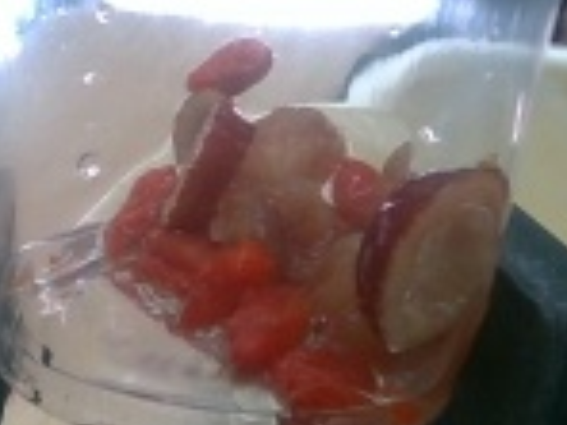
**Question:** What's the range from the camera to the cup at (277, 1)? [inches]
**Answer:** 2.7 inches

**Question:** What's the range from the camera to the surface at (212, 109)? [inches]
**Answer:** 2.8 inches

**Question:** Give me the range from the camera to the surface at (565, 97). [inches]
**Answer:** 11.0 inches

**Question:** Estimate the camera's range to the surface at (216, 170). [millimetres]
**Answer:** 72 millimetres

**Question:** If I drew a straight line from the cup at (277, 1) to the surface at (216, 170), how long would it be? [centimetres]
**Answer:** 1.5 centimetres

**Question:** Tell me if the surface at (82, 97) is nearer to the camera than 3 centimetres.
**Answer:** No

